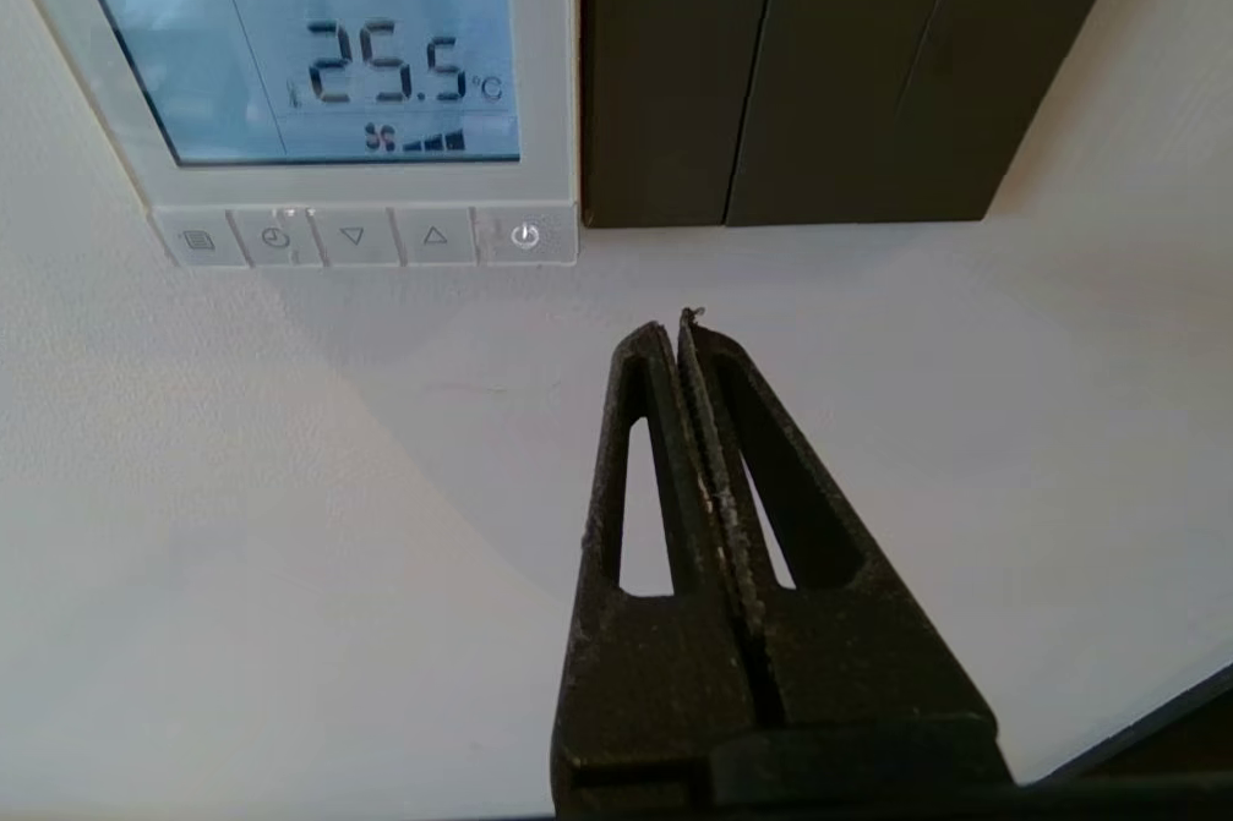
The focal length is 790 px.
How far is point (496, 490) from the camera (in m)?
0.276
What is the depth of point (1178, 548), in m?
0.309
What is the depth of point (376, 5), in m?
0.123
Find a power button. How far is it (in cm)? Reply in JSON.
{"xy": [524, 235], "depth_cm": 15.7}
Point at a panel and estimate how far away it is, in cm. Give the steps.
Position in the image: (545, 63)
Endpoints: (88, 104), (578, 104)
Apparent size = 578 - 88 = 490 px
True size ≈ 8.5 cm
Depth = focal length × true size / apparent size = 790 × 8.5 / 490 = 13.7 cm
